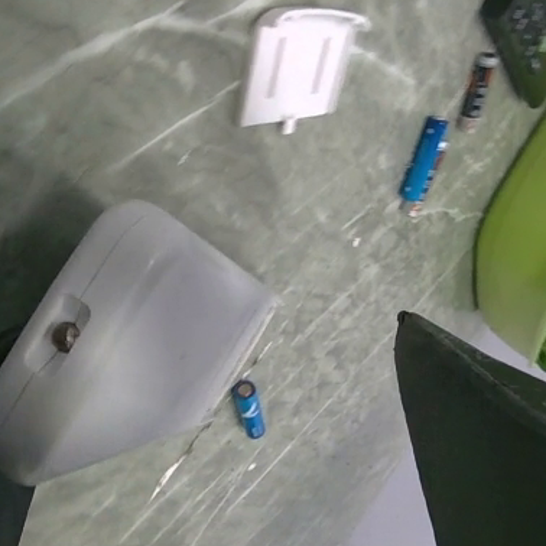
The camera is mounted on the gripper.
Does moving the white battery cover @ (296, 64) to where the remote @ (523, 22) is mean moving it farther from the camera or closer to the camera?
farther
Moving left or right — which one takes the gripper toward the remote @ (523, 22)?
right
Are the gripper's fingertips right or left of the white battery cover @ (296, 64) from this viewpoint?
left
